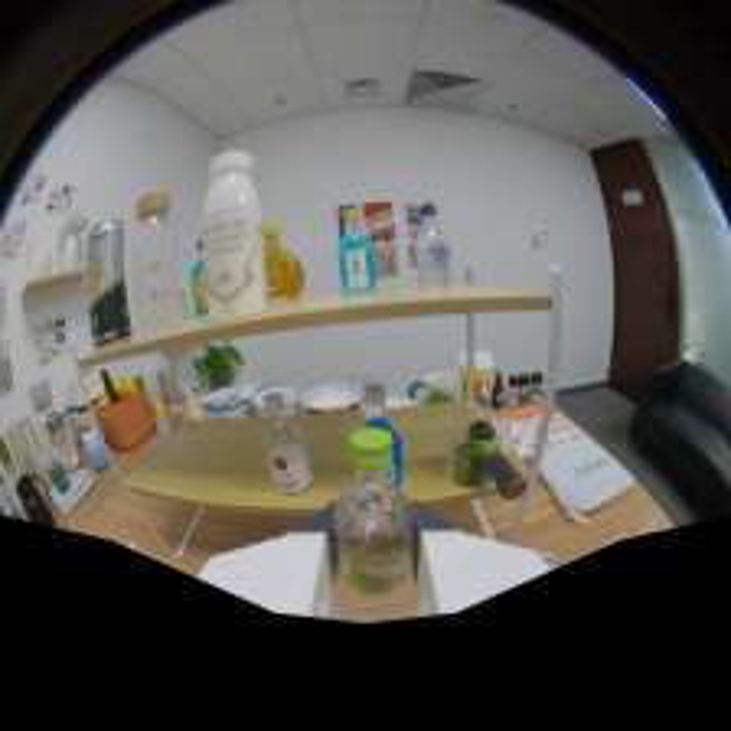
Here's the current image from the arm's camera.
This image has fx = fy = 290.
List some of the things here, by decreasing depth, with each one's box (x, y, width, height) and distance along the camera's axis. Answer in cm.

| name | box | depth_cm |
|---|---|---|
| green potted plant | [193, 339, 52, 56] | 135.4 |
| white bowl | [300, 382, 62, 32] | 69.9 |
| white bowl | [255, 385, 45, 33] | 67.2 |
| clear glass bottle | [157, 372, 29, 56] | 66.2 |
| white bowl | [202, 385, 53, 33] | 62.8 |
| clear glass bottle | [189, 241, 20, 79] | 29.9 |
| clear glass bottle | [264, 225, 39, 78] | 29.7 |
| clear glass bottle | [418, 202, 36, 88] | 28.2 |
| blue bottle | [339, 209, 36, 88] | 28.1 |
| clear glass bottle | [264, 392, 49, 104] | 23.4 |
| blue bottle | [362, 385, 39, 101] | 23.0 |
| clear glass bottle | [131, 193, 52, 143] | 20.1 |
| white bottle | [202, 150, 66, 167] | 18.2 |

